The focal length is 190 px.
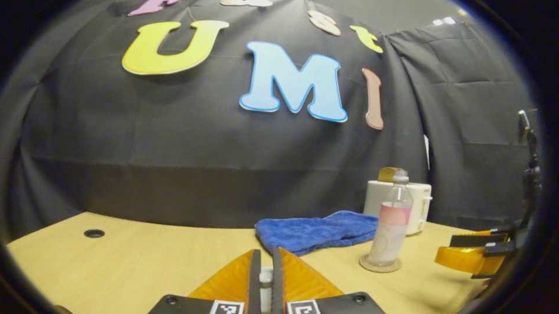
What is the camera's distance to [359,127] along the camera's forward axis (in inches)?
26.46

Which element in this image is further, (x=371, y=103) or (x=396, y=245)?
(x=371, y=103)

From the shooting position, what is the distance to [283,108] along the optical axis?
570 mm

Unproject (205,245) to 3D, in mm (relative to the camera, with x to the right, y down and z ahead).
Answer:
(-164, 227, 353)

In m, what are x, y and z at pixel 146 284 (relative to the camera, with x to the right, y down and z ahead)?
(-0.191, 0.210, 0.156)

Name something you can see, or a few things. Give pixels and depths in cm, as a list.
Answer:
- coaster (380, 265): 26.5 cm
- bottle (390, 228): 26.4 cm
- lid (266, 280): 8.6 cm

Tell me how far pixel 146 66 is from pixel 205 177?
448mm

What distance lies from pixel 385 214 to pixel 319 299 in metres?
0.280

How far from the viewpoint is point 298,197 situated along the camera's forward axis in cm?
56.9

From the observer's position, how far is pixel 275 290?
2.82 inches

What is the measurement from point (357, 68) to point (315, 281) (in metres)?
0.896

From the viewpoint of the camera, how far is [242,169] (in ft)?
1.674

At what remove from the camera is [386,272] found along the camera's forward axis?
245 millimetres

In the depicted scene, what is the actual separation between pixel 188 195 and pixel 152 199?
10.9 cm

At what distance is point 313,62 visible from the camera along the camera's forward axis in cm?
62.9

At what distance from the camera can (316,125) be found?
0.606m

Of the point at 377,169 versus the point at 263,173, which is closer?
the point at 263,173

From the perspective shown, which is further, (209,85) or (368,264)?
(209,85)
